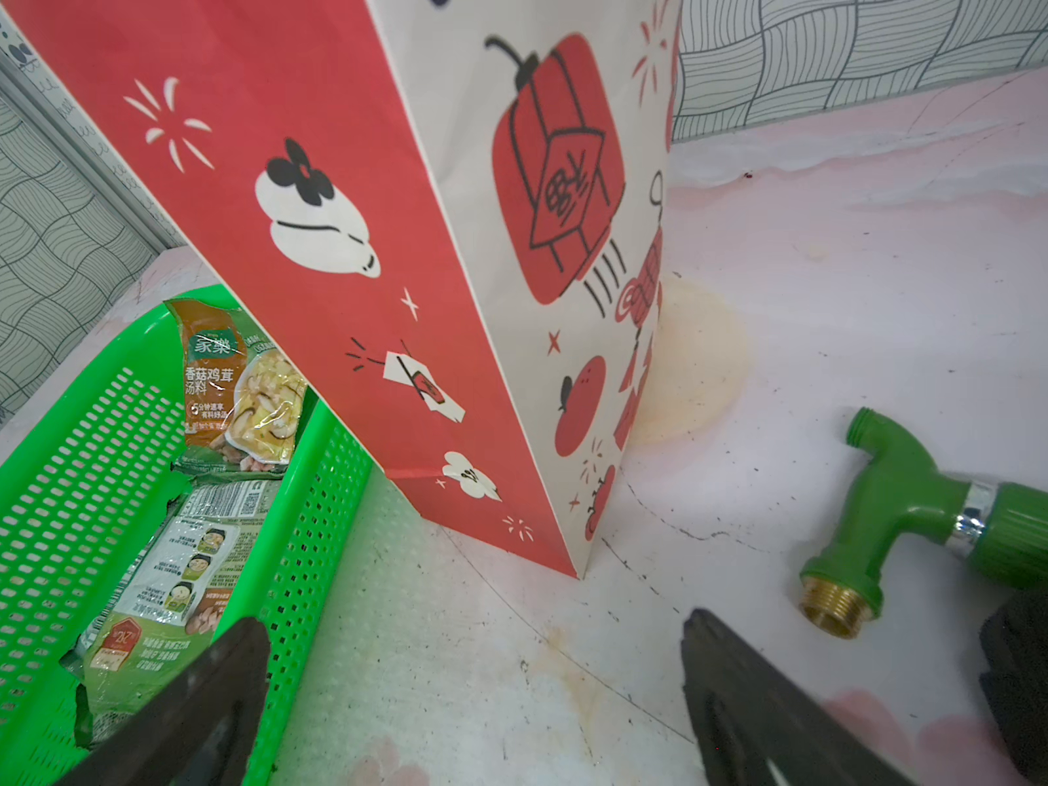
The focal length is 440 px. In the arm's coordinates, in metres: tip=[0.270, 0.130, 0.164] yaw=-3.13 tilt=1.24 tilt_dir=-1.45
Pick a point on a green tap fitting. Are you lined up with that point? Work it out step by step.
Green tap fitting: pixel (965, 522)
Spot straight below the gripper: (571, 737)
Gap right in the image ≈ 0.172 m
Gap up in the image ≈ 0.057 m
Image right, in the arm's axes = (cos(yaw), sin(yaw)) = (cos(-3.13), sin(-3.13)) = (-1.000, -0.012)
Image up, in the arm's axes = (-sin(yaw), cos(yaw)) = (0.012, -1.000)
Move = gap right * image right + gap up * image up = 0.172 * (-1.000, -0.012) + 0.057 * (0.012, -1.000) = (-0.171, -0.059) m
Target = tip + move = (0.270, 0.130) + (-0.171, -0.059) = (0.099, 0.071) m
Distance to move = sqrt((-0.171)^2 + (-0.059)^2) = 0.181 m
Lined up (within 0.02 m)? 0.181 >= 0.02, so no
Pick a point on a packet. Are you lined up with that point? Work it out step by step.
Packet: pixel (162, 620)
Spot straight below the gripper: (571, 737)
Gap right in the image ≈ -0.242 m
Gap up in the image ≈ 0.059 m
Image right, in the arm's axes = (cos(yaw), sin(yaw)) = (cos(-3.13), sin(-3.13)) = (-1.000, -0.012)
Image up, in the arm's axes = (-sin(yaw), cos(yaw)) = (0.012, -1.000)
Move = gap right * image right + gap up * image up = -0.242 * (-1.000, -0.012) + 0.059 * (0.012, -1.000) = (0.243, -0.056) m
Target = tip + move = (0.270, 0.130) + (0.243, -0.056) = (0.513, 0.074) m
Distance to move = sqrt(0.243^2 + (-0.056)^2) = 0.249 m
Lined up (within 0.02 m)? 0.249 >= 0.02, so no
